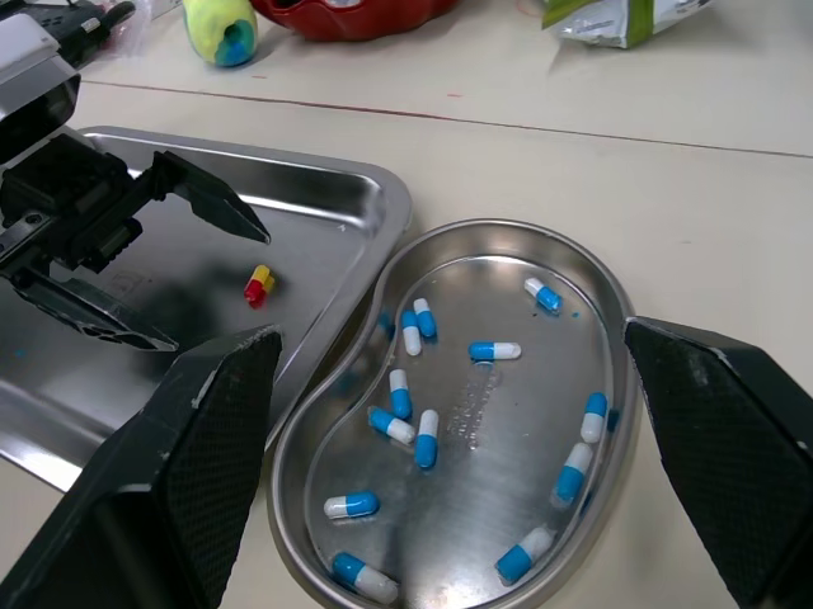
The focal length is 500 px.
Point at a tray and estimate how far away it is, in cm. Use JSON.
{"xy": [441, 529], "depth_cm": 17.0}
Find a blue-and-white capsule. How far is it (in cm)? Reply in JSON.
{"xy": [572, 478], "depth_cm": 17.0}
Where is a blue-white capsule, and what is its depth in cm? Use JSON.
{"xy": [427, 326], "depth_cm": 22.1}
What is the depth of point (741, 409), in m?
0.067
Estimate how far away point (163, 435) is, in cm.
6.1
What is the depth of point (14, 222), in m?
0.217
